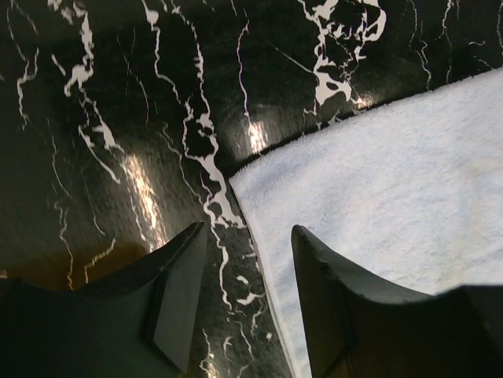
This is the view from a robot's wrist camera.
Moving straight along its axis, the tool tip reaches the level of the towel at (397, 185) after 88 millimeters.
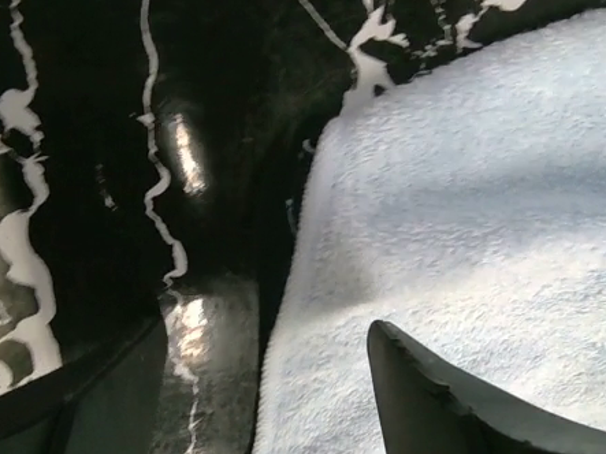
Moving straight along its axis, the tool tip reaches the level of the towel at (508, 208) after 31 millimeters.
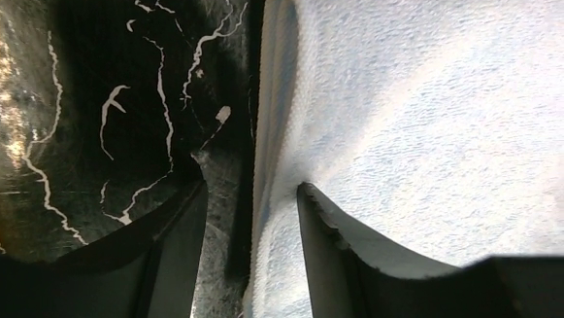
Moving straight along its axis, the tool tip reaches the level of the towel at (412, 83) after 23 millimeters.
